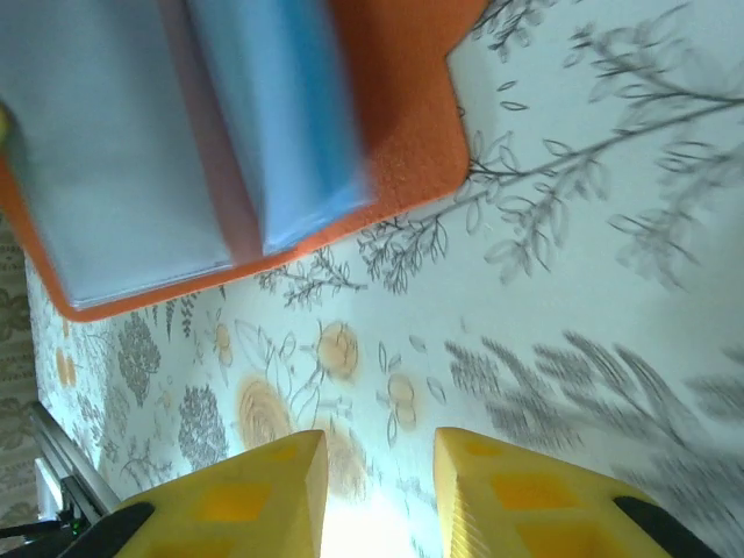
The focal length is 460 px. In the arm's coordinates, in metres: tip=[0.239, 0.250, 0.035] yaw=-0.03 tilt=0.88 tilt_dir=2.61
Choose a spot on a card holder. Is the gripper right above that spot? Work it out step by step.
Card holder: pixel (231, 138)
Spot straight below the gripper: (449, 421)
Error right in the image ≈ -0.064 m
Error up in the image ≈ 0.075 m
Image right, in the arm's axes = (cos(yaw), sin(yaw)) = (cos(-0.03), sin(-0.03)) = (1.000, -0.030)
Image up, in the arm's axes = (-sin(yaw), cos(yaw)) = (0.030, 1.000)
Move = error right · image right + error up · image up = -0.064 · (1.000, -0.030) + 0.075 · (0.030, 1.000) = (-0.062, 0.077) m
New position = tip + move = (0.239, 0.250) + (-0.062, 0.077) = (0.177, 0.327) m
Distance to move = √((-0.062)² + 0.077²) = 0.099 m
Lined up (within 0.02 m)? 0.099 ≥ 0.02, so no
